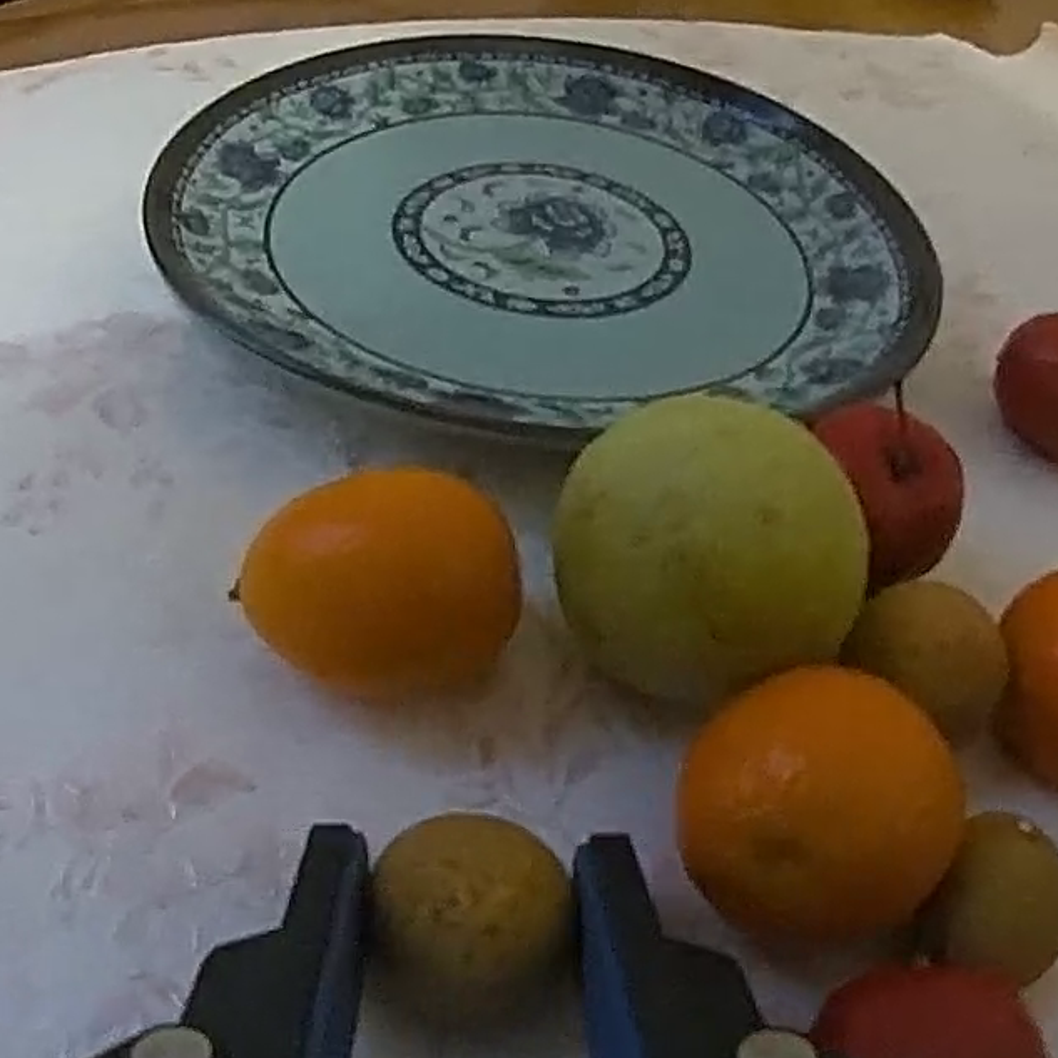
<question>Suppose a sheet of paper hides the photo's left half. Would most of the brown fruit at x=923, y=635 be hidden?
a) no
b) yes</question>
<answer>a</answer>
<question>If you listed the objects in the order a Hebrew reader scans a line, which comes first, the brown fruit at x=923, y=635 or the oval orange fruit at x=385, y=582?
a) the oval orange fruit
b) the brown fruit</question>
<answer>b</answer>
